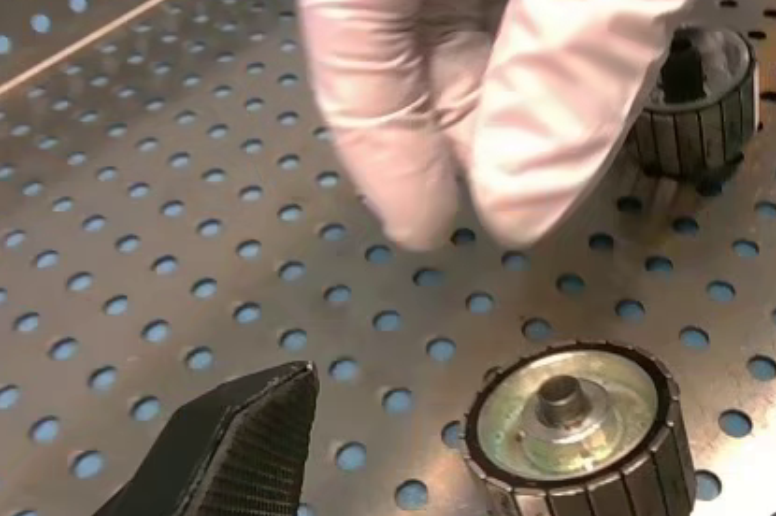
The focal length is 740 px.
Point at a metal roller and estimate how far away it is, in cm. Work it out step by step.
Pixel: (574, 449)
Edges: (480, 483), (687, 442)
Apparent size = √((687 − 480)² + (483 − 442)²) = 211 px
Actual size ≈ 4.1 cm
Depth = focal length × actual size / apparent size = 740 × 4.1 / 211 = 14.4 cm
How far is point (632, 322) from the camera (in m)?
0.209
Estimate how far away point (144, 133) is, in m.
0.323
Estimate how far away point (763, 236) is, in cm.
22.5
